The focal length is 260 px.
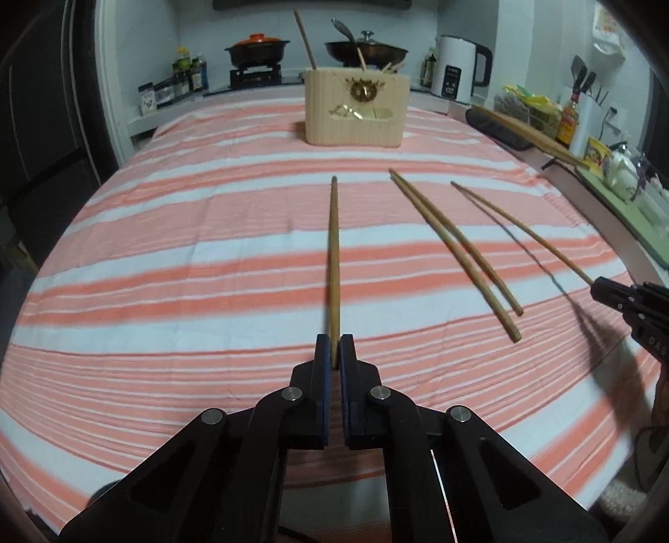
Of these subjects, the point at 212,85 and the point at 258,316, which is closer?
the point at 258,316

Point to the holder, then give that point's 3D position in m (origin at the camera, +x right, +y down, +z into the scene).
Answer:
[356, 108], at (0.035, -0.249, 0.325)

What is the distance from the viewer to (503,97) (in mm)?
617

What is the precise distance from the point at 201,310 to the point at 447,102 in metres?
0.867

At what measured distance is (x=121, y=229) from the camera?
0.733ft

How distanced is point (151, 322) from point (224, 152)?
0.306 metres

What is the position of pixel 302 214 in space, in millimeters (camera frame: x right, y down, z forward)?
(-28, -58, 236)

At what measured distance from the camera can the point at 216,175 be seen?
0.962ft

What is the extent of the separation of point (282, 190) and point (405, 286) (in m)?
0.169

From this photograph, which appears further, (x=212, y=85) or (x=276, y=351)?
(x=212, y=85)

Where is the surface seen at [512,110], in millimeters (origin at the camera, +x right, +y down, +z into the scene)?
(640, -590, 600)

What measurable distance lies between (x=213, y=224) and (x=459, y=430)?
0.793 feet

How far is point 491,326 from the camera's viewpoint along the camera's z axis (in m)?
0.156

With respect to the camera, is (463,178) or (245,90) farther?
(245,90)

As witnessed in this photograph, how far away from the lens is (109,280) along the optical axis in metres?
0.172

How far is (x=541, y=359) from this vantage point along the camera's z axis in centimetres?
13.6

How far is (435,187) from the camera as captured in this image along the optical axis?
0.287 meters

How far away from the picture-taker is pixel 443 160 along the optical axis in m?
0.355
